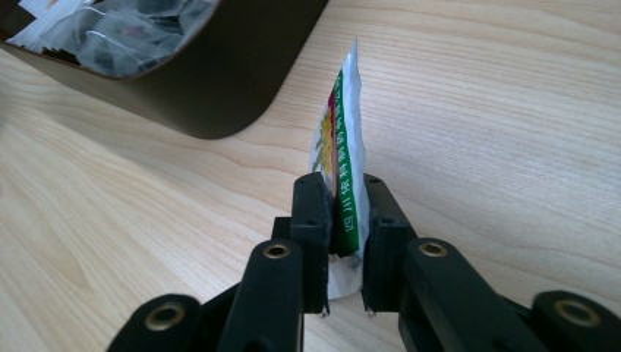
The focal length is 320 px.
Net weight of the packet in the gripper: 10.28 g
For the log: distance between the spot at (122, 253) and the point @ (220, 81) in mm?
121

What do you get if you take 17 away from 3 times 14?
3 times 14 is 42, and taking away 17 leaves 25.

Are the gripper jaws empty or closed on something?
The jaws are closed on a small packet.

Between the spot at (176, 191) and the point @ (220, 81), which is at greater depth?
spot at (176, 191)

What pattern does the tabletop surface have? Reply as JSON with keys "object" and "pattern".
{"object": "tabletop", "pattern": "wood grain"}

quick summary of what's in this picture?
A black two-fingered gripper holds a small white packet with a green stripe above a light wooden surface, with a dark brown container of clear plastic bags at the top left.

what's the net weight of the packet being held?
10.28 g

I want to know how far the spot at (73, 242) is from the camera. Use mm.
209

